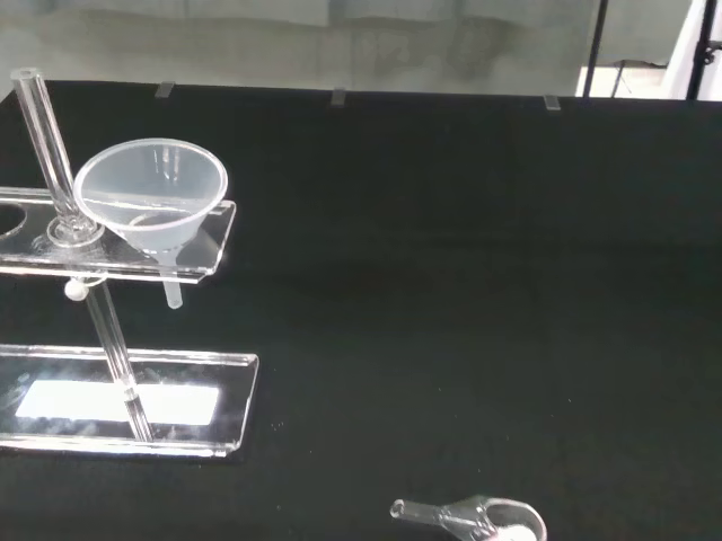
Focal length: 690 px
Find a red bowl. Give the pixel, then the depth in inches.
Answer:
Not in frame
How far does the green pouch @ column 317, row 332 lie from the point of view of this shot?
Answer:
Can't see any green pouch
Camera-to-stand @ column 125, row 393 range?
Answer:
21.9 in
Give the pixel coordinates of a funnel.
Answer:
column 151, row 201
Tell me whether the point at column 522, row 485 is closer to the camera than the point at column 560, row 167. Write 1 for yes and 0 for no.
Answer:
1
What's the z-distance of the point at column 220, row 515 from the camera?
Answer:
19.4 in
